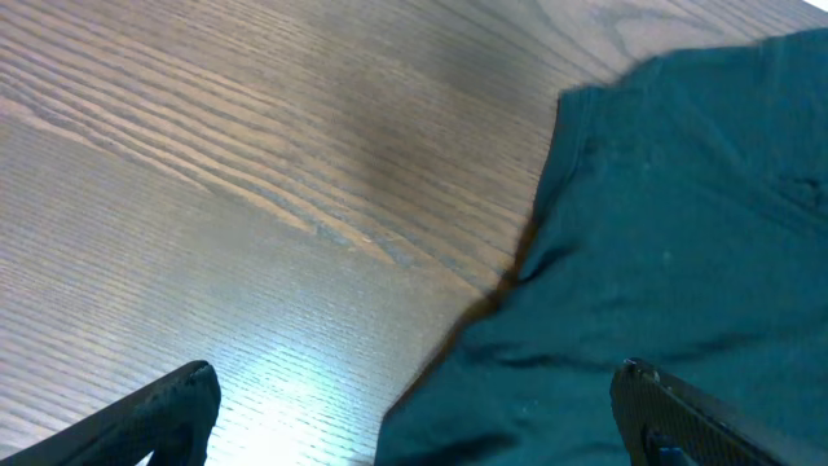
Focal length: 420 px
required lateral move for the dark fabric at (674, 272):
right
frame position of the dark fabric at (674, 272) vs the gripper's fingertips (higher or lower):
higher
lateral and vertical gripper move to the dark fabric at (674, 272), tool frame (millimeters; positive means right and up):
202, -99
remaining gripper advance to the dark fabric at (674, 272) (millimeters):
210
